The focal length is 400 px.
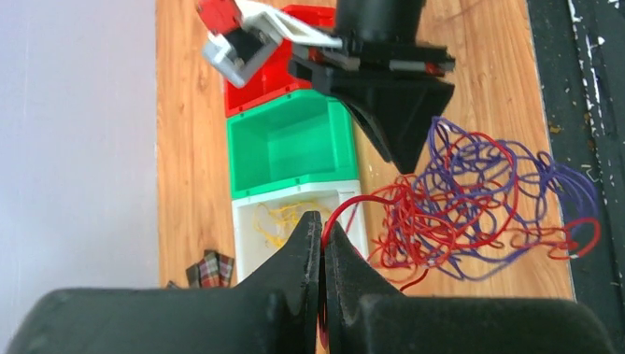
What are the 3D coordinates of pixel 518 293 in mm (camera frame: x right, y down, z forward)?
(217, 123, 417)

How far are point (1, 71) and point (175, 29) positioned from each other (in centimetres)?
31.4

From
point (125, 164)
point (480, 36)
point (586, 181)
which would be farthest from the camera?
point (125, 164)

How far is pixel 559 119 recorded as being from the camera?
1.343ft

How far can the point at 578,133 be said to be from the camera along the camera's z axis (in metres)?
0.40

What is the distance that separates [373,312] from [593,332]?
18mm

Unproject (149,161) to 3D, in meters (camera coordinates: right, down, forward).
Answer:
(-0.330, -0.032, 0.823)

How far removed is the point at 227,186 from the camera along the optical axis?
2.299 feet

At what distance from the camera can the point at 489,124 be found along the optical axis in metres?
0.45

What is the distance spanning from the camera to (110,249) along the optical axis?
73.7cm

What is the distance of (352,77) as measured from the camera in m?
0.24

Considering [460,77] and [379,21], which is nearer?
[379,21]

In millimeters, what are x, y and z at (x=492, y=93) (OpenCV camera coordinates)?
(204, -94, 447)

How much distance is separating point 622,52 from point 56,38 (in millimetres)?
832

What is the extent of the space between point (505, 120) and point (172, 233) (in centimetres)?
62.1

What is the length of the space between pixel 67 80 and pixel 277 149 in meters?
0.41

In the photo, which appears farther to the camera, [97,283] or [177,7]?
[177,7]

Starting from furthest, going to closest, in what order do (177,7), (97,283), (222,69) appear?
(177,7) → (97,283) → (222,69)

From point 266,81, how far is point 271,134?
0.09 m

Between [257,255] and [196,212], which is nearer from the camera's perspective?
[257,255]

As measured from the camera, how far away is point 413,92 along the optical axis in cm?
26.6

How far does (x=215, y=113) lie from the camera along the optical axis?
0.74 meters

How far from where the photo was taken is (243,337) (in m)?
0.03
